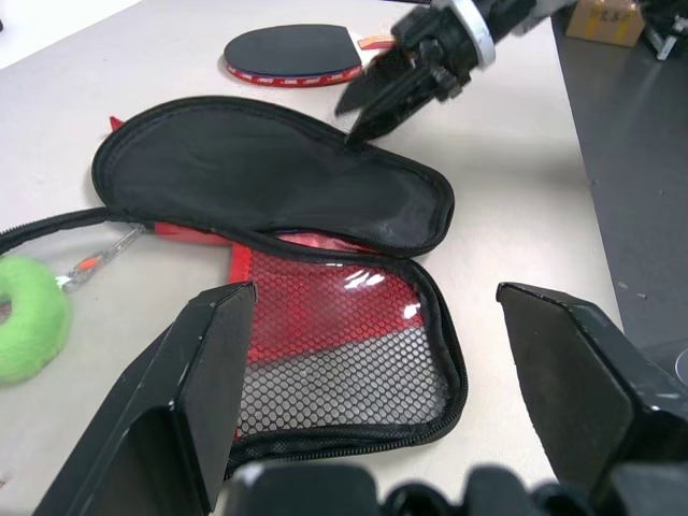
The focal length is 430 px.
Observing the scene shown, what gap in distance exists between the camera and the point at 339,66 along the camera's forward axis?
17.57 inches

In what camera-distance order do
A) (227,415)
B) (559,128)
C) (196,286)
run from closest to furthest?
(227,415), (196,286), (559,128)

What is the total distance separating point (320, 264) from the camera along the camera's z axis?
0.245 m

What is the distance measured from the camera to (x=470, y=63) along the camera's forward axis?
0.276 meters

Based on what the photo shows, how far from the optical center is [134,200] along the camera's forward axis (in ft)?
0.934

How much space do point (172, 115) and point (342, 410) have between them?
0.303 meters

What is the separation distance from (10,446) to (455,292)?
234mm

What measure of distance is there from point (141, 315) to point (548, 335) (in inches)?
8.44

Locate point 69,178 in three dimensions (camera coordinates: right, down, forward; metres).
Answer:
(-0.212, -0.063, 0.319)

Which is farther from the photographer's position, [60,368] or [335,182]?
[335,182]

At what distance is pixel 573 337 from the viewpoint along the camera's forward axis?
0.237 feet

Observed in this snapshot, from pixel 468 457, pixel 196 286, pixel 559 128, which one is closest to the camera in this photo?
pixel 468 457

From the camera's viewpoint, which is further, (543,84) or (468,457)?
(543,84)

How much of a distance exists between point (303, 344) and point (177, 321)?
14.4cm

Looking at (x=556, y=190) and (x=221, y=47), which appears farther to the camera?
(x=221, y=47)

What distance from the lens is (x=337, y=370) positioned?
0.204 metres

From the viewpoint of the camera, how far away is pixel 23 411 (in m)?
0.196

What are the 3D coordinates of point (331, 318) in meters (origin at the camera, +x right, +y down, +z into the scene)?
(-0.007, 0.031, 0.226)

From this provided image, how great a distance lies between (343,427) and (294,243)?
0.108 meters

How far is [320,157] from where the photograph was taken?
0.337 metres

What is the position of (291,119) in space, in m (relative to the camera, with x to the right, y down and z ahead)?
(-0.047, -0.125, 0.370)

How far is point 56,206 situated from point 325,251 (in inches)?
7.99

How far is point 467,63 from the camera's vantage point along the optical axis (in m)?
0.276
